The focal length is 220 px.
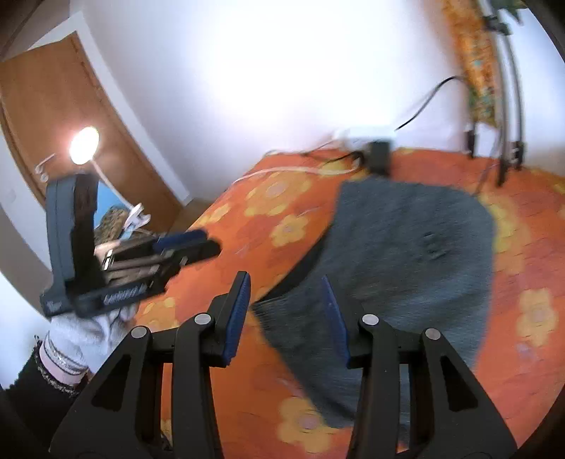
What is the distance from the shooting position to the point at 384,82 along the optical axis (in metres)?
0.291

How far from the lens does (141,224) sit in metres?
0.672

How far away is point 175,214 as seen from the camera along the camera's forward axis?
154.6cm

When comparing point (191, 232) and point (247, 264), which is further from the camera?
point (247, 264)

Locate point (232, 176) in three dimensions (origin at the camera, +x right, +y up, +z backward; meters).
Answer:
(-0.219, 0.217, -0.922)

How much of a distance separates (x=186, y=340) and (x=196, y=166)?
1171 millimetres

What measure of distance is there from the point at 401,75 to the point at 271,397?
0.478m

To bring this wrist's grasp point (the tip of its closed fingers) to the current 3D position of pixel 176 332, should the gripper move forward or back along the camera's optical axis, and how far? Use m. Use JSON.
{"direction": "back", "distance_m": 0.052}

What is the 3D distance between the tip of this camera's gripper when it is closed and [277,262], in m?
0.184

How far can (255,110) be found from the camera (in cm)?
53.6

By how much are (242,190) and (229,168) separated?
0.394m

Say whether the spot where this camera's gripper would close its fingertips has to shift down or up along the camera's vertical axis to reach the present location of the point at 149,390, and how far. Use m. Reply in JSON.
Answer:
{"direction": "down", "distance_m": 0.023}

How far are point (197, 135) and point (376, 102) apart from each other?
74.9 cm

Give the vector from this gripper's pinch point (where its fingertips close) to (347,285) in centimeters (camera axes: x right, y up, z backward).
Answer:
(5.8, -1.9, -6.3)

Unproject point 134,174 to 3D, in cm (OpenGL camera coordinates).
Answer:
(-102.9, 36.1, -125.2)

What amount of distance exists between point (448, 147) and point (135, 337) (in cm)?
46.6

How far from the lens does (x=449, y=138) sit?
0.924 feet

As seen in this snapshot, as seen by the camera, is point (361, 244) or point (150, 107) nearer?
point (361, 244)

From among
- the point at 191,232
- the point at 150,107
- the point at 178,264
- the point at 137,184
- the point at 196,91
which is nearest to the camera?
the point at 178,264

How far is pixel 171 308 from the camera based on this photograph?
1.124 feet

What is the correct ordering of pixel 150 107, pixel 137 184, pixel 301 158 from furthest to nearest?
pixel 137 184 > pixel 150 107 > pixel 301 158

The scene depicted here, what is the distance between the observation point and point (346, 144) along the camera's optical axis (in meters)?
0.369

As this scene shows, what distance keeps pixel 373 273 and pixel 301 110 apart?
407mm

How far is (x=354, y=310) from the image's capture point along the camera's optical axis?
0.276 feet

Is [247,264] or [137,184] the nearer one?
[247,264]

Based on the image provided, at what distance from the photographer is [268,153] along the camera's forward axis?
0.653m

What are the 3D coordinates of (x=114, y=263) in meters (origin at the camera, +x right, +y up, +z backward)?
(-0.151, -0.033, -0.154)
